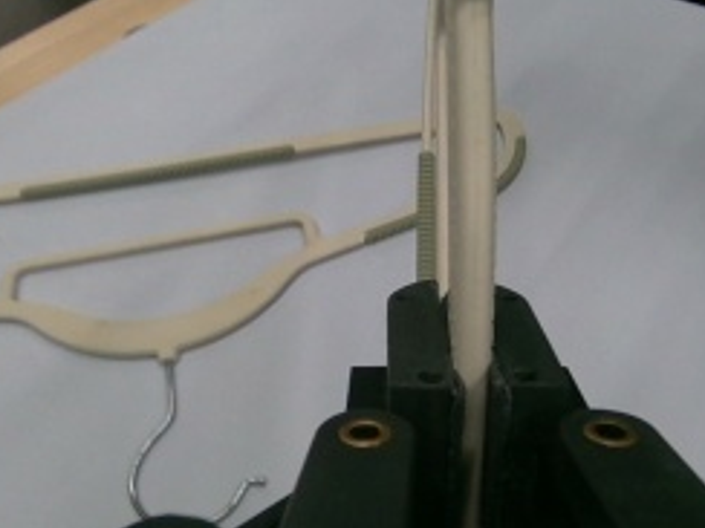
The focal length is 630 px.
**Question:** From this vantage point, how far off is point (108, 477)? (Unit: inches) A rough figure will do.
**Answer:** 10

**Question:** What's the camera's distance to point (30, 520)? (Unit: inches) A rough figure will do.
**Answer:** 9

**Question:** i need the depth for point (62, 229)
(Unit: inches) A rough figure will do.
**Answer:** 13

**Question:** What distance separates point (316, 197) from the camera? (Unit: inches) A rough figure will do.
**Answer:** 14

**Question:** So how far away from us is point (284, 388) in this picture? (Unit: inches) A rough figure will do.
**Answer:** 11

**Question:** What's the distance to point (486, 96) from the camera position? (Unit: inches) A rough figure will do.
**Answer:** 3

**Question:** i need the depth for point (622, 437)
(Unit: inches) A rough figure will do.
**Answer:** 3

